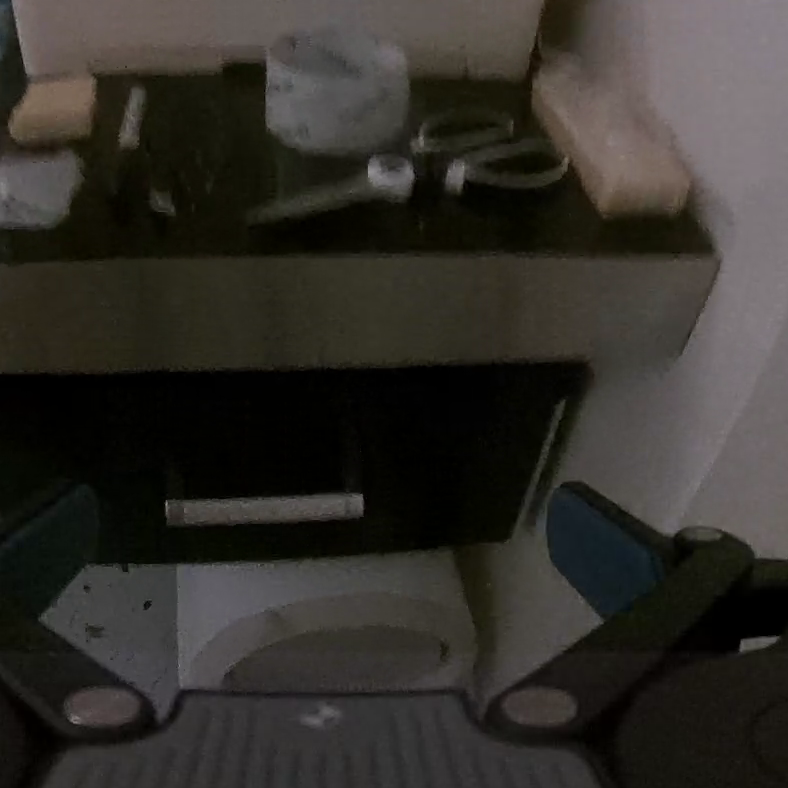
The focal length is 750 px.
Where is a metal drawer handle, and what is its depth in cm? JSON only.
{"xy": [336, 506], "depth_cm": 52.1}
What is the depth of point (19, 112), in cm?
39.3
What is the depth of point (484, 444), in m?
0.541
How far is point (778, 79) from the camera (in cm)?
30.0
